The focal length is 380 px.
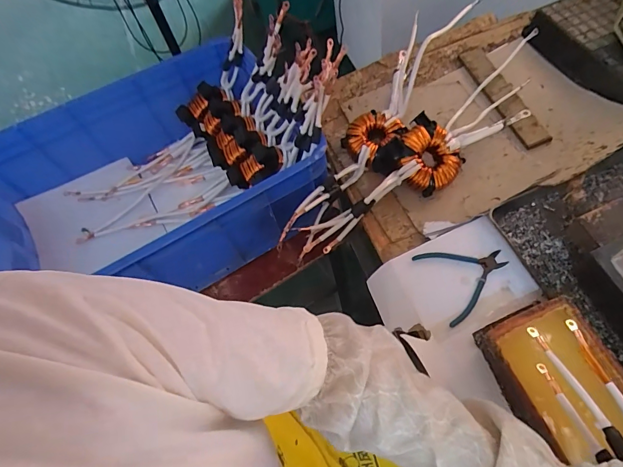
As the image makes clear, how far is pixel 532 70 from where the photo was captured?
2.582 feet

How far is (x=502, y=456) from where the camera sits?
27.6 centimetres

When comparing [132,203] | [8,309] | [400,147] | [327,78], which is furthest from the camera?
[132,203]

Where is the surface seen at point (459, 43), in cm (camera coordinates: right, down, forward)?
(35.7, -45.7, 88.2)

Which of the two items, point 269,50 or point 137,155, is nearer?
point 269,50

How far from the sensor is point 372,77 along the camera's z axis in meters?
0.870

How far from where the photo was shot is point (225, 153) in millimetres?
792

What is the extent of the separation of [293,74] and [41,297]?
1.873ft

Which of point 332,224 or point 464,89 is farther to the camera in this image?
point 464,89

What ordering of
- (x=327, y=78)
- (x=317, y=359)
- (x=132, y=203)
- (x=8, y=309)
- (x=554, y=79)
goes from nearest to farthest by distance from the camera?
(x=8, y=309)
(x=317, y=359)
(x=327, y=78)
(x=554, y=79)
(x=132, y=203)

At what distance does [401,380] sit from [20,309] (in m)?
0.265

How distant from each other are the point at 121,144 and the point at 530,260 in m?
0.889

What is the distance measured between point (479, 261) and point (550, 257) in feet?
0.377

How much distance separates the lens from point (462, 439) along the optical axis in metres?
0.296

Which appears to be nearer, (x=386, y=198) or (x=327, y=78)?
(x=327, y=78)

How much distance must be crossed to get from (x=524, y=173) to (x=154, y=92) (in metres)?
0.792

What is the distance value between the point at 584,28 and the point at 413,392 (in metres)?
0.910

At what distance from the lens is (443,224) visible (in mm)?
643

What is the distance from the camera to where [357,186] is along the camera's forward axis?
74.2cm

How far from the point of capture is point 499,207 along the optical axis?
627mm

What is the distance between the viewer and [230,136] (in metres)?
0.792

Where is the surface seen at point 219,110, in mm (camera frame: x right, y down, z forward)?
(-186, -253, 810)

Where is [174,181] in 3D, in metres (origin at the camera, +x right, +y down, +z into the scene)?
(-0.311, -0.121, 0.916)
